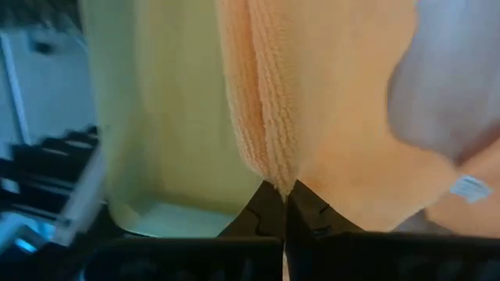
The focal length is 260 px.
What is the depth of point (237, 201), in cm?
28.5
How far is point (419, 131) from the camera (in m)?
0.216
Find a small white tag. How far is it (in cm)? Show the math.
Pixel: (469, 187)
Edges: (465, 199), (476, 179)
Size in pixels = √((476 − 465)² + (199 − 179)²) = 23 px
True size ≈ 2.0 cm
Distance = focal length × true size ÷ size in pixels = 260 × 2.0 ÷ 23 = 22.6 cm
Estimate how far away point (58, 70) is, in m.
1.244
